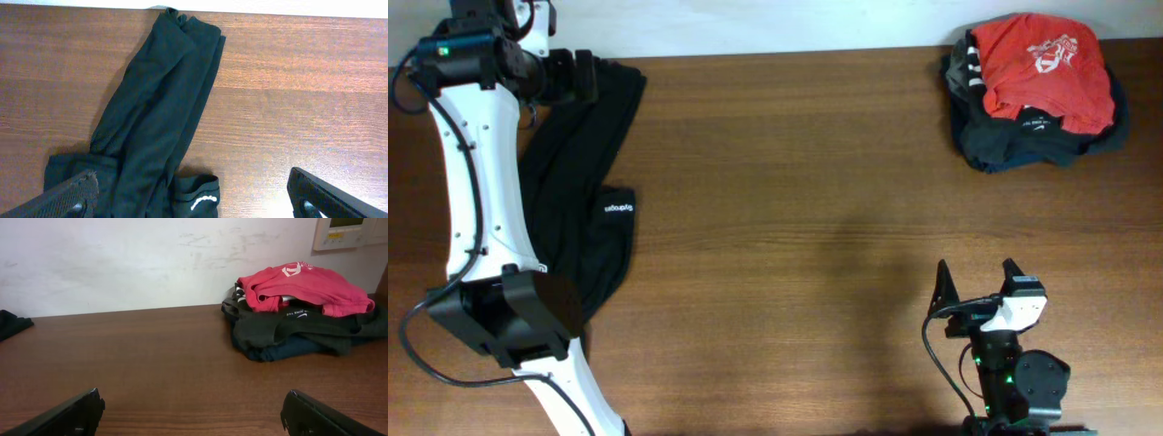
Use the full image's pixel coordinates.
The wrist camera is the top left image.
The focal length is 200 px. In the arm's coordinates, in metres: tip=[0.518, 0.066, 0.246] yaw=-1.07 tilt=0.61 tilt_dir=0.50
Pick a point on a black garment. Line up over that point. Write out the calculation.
Black garment: at (164, 103)
Where the gripper would land: (193, 150)
Error right in the picture ~ -0.051 m
Error up in the picture ~ 0.077 m
Picture right, in the arm's axes = (cos(yaw), sin(yaw)) = (cos(-1.07), sin(-1.07)) = (0.480, -0.877)
Picture up, in the arm's axes = (-sin(yaw), cos(yaw)) = (0.877, 0.480)
Move = error right * picture right + error up * picture up = -0.051 * (0.480, -0.877) + 0.077 * (0.877, 0.480) = (0.043, 0.082) m
Goal = tip + move = (0.518, 0.066) + (0.043, 0.082) = (0.561, 0.148) m
Length of the move = sqrt(0.043**2 + 0.082**2) = 0.093 m
Lined up before moving (within 0.02 m)? 0.093 >= 0.02, so no
